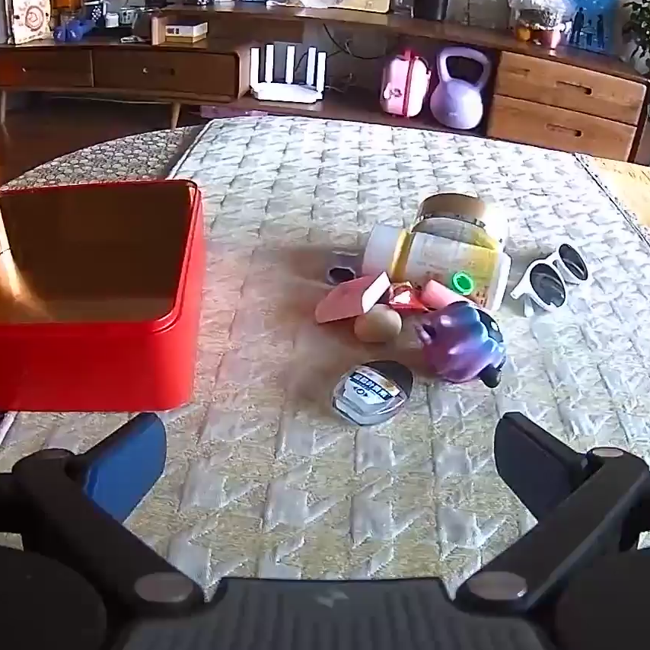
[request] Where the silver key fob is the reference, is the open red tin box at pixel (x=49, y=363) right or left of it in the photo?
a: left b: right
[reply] a
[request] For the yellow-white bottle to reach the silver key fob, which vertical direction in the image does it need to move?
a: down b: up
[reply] a
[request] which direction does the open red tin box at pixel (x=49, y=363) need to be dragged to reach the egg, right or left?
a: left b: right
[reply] b
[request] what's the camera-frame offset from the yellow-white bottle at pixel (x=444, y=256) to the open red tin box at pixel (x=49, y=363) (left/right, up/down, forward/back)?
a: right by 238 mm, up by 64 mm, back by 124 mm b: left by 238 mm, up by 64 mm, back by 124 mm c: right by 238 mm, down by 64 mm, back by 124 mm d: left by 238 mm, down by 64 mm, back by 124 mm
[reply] d
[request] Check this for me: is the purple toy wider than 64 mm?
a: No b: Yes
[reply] a
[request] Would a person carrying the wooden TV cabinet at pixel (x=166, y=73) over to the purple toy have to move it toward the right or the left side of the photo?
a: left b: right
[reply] b
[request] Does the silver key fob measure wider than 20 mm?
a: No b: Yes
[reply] b
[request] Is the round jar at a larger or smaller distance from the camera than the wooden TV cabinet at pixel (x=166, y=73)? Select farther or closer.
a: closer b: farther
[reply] a
